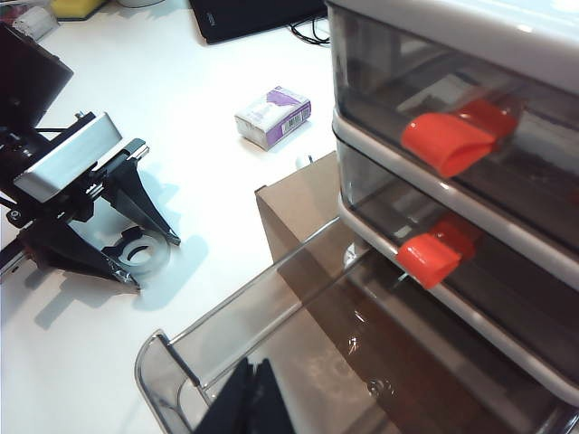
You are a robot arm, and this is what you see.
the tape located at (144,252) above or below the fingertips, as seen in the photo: Above
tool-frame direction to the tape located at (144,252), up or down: Down
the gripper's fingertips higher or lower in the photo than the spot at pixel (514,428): Higher
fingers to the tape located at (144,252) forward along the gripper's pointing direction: 236 mm
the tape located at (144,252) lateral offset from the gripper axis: Left: 132 mm
